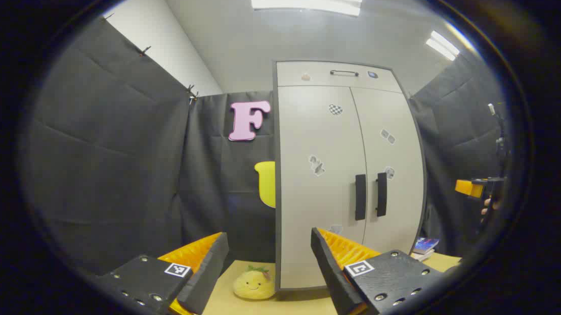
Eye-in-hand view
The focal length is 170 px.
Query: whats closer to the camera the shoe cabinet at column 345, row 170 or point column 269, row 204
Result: the shoe cabinet at column 345, row 170
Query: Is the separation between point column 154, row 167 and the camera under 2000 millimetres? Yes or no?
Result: yes
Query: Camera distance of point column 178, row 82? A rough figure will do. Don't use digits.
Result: nine hundred seventy-nine millimetres
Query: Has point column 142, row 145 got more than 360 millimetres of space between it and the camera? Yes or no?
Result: yes
